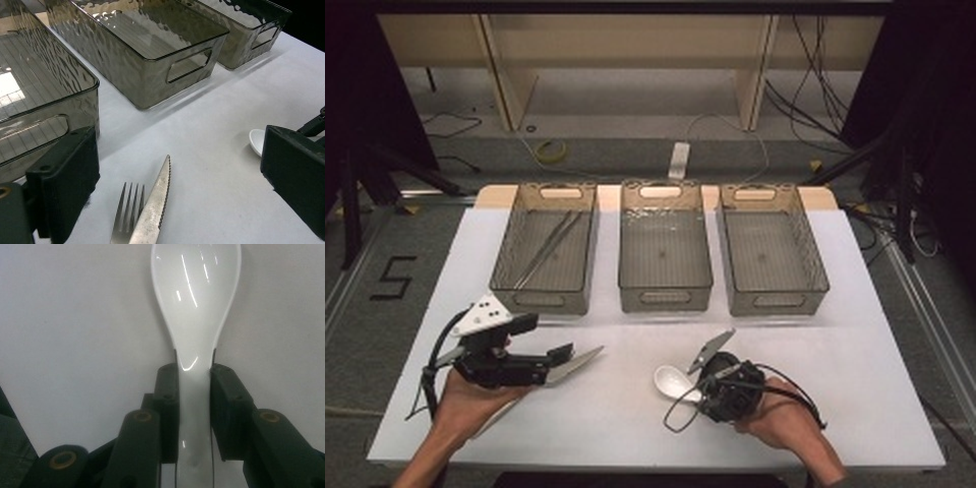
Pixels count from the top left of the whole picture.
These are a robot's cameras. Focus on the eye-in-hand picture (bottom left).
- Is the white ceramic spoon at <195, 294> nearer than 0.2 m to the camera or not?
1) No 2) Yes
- 2
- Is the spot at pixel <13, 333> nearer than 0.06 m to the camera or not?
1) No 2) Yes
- 1
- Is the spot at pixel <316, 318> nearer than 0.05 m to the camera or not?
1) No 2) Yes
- 1
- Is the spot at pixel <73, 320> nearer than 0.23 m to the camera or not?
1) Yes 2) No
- 1
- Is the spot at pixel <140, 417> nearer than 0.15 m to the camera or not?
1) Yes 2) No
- 1
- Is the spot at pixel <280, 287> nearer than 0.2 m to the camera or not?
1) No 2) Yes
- 2
